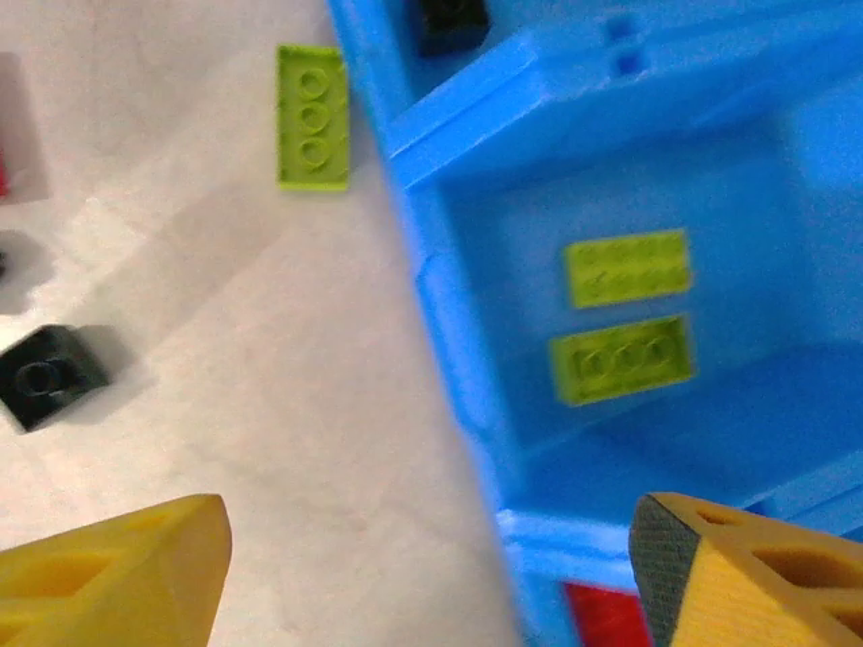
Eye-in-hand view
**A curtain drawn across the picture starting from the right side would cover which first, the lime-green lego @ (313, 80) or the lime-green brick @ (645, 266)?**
The lime-green brick

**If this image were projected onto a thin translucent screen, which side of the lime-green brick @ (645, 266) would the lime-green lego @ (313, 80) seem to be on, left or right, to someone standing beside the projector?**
Left

